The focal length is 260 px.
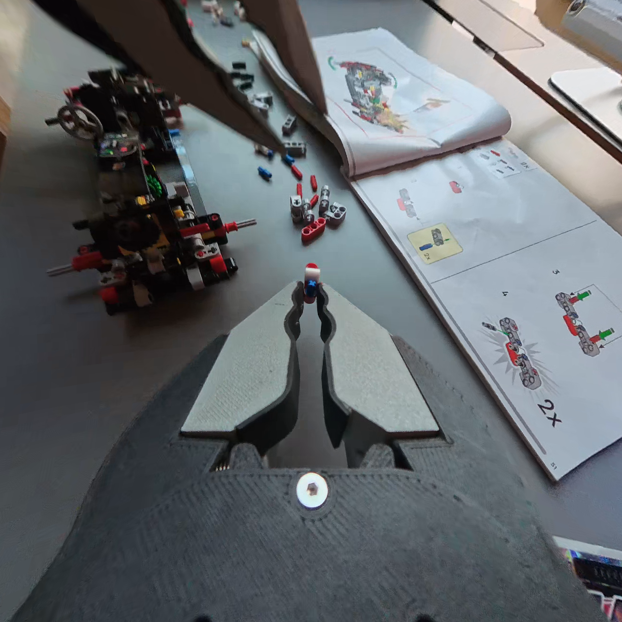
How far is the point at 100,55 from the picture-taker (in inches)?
11.98

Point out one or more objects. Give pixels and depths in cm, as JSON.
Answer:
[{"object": "grey tabletop", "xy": [353, 269], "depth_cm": 20.0}, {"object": "small brick assembly", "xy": [311, 281], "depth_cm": 14.0}, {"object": "open instruction booklet", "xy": [504, 235], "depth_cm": 21.8}, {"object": "red three-hole beam", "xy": [313, 230], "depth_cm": 20.4}, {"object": "grey axle", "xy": [244, 223], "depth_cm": 19.1}]

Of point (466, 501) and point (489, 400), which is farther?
point (489, 400)

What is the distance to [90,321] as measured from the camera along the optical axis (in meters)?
0.169

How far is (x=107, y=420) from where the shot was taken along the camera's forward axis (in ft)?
0.476

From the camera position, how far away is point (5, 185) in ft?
0.697

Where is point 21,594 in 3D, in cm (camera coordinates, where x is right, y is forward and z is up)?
(-12.7, 11.4, -12.4)

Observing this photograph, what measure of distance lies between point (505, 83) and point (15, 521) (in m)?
0.597

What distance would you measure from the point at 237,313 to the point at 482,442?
15.0cm

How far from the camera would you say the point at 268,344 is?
0.092 metres

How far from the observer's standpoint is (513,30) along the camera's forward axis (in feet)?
1.356

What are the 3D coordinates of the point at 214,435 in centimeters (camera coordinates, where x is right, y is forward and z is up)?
(-2.3, 6.3, -3.0)

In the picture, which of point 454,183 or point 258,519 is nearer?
point 258,519

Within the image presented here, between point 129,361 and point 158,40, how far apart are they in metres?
0.158

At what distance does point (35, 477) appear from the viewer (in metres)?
0.132

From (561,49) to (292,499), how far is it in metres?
0.671

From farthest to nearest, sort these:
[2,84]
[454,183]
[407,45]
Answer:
[2,84]
[407,45]
[454,183]

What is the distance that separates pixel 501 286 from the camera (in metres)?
0.198
